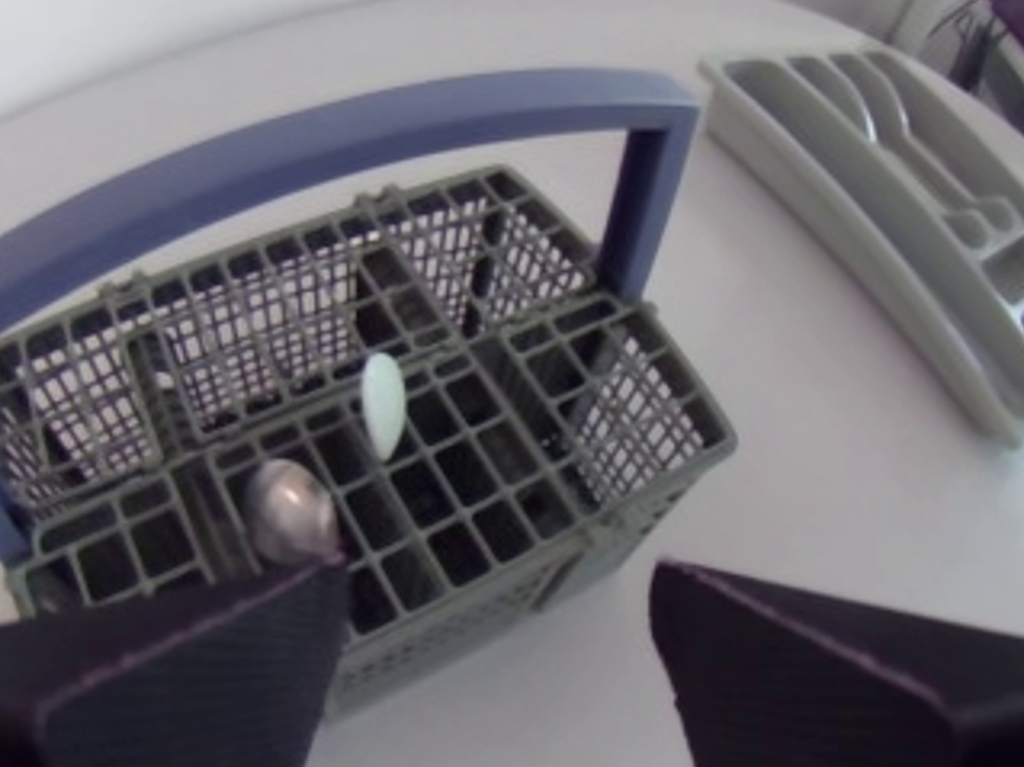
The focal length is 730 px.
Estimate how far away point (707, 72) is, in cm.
48.8
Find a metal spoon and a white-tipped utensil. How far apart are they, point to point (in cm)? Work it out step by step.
Metal spoon: at (290, 511), depth ≈ 17.2 cm
White-tipped utensil: at (377, 399), depth ≈ 18.6 cm
Gap across the image ≈ 3.4 cm
Depth gap = 18.6 − 17.2 = 1.4 cm
Distance = √(gap across the image² + depth gap²) = √(3.4² + 1.4²) = 3.7 cm
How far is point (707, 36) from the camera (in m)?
0.639
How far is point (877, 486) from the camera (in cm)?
37.4
